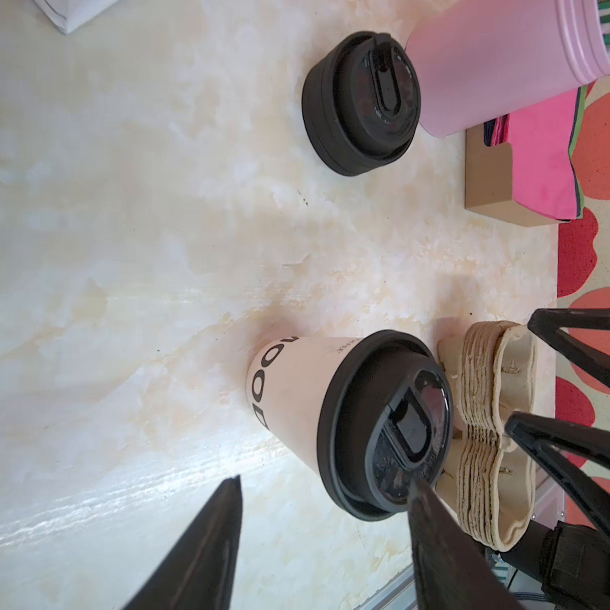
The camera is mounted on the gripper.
<question>Along the hand's own axes, what displacement gets it to the brown cardboard tray located at column 492, row 194?</question>
<answer>right by 0.196 m; up by 0.010 m; forward by 0.344 m</answer>
